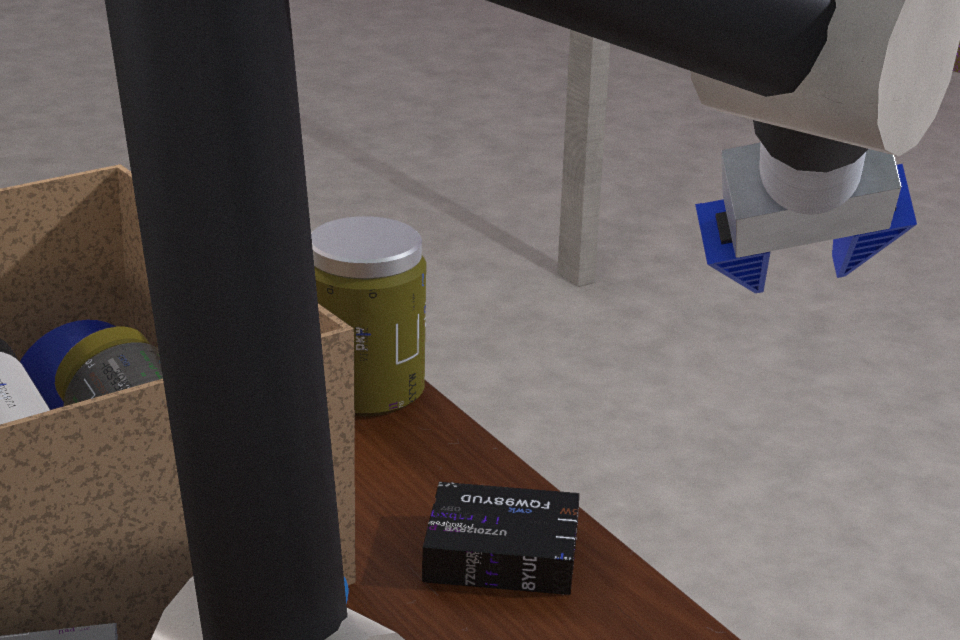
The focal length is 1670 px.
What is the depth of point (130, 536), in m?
0.89
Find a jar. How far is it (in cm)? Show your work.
Location: (377, 304)
Edge pixels: (365, 216), (384, 414)
Span in pixels = √((384 − 365)² + (414 − 216)²) = 199 px
Physical span ≈ 14.0 cm
Distance = focal length × physical span / span in pixels = 1670 × 14.0 / 199 = 117.5 cm
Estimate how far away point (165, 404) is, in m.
0.87
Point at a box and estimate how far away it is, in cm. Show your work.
Location: (501, 538)
Edge pixels: (426, 531), (575, 544)
Span in pixels = √((575 − 426)² + (544 − 531)²) = 150 px
Physical span ≈ 8.9 cm
Distance = focal length × physical span / span in pixels = 1670 × 8.9 / 150 = 99.1 cm
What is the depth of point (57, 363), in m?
1.07
